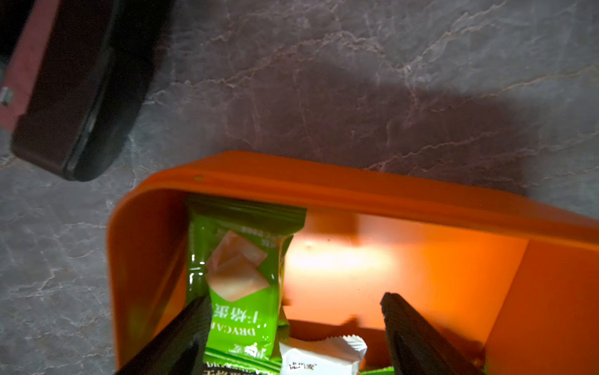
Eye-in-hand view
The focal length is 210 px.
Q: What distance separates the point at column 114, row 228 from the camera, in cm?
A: It's 6.1 centimetres away.
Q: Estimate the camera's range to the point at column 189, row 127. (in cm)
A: Looks like 11.1 centimetres.
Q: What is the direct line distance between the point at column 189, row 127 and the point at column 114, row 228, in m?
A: Around 0.064 metres.
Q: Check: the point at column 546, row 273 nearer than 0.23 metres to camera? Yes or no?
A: Yes
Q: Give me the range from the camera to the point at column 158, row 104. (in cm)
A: Close to 10.8 centimetres.
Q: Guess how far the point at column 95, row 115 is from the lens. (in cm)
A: Roughly 8.6 centimetres.
